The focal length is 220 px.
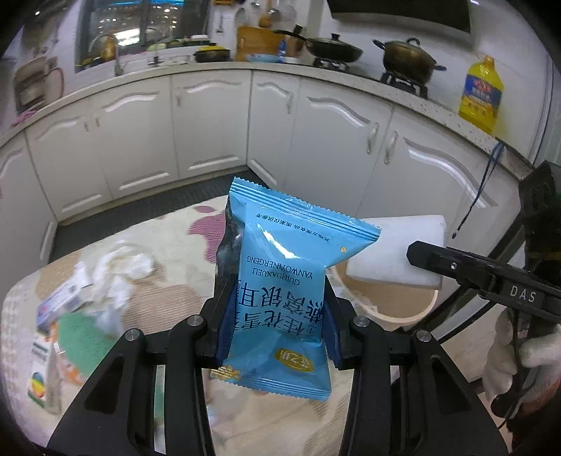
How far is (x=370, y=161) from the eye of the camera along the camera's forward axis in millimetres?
632

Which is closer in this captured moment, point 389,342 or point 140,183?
point 389,342

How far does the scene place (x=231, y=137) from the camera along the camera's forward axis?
125.5cm

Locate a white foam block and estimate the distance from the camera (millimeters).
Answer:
[396, 250], 150 millimeters

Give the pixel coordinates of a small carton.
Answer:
(58, 305)

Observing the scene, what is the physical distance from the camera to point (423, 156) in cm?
46.6

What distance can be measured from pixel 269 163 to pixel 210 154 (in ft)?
1.306

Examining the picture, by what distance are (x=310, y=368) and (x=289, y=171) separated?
1.025m

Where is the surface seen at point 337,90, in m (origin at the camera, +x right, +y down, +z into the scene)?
(0.209, -0.489, 0.626)

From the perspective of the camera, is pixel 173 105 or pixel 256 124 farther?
pixel 256 124

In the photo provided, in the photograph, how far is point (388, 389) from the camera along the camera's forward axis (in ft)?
0.144

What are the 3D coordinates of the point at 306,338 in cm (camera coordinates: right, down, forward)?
(1.5, 5.7, 10.3)

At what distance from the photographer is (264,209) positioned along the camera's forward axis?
0.112 m

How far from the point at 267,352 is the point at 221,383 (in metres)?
0.125

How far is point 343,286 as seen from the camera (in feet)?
0.913

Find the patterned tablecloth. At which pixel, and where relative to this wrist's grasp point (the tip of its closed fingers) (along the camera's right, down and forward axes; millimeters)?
(175,245), offset (-150, -11, 163)

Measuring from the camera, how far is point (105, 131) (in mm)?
775

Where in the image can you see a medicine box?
(42, 372)

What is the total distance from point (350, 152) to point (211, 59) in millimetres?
1192

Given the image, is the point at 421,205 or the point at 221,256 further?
the point at 421,205

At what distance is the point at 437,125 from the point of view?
0.395 m

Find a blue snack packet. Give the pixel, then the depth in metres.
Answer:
(286, 295), 0.096 metres
